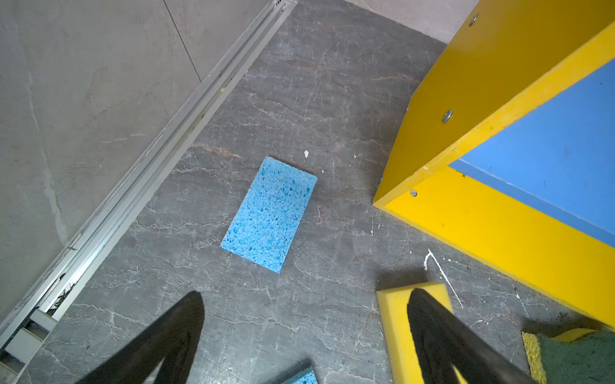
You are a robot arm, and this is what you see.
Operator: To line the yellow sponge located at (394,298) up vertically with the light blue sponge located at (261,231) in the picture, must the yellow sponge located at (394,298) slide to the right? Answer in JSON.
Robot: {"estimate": "no"}
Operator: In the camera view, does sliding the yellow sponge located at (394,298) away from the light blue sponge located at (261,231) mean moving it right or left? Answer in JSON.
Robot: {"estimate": "right"}
